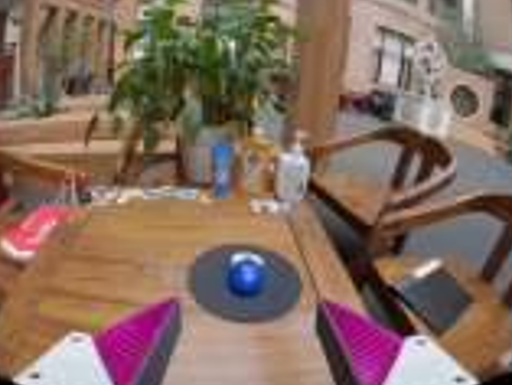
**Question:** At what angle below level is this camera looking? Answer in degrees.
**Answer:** ~26°

